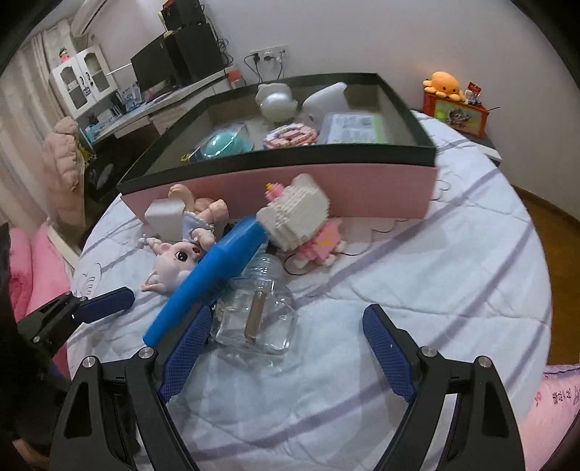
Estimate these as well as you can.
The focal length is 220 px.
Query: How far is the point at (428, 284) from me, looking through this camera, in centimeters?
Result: Approximately 11.4 cm
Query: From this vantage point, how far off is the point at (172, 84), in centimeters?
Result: Approximately 109.4 cm
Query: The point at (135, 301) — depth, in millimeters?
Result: Approximately 154 mm
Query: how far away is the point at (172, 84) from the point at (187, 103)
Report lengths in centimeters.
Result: Approximately 57.2 cm
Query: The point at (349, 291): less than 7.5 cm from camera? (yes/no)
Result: No
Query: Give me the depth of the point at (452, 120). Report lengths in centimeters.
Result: Approximately 68.9 cm
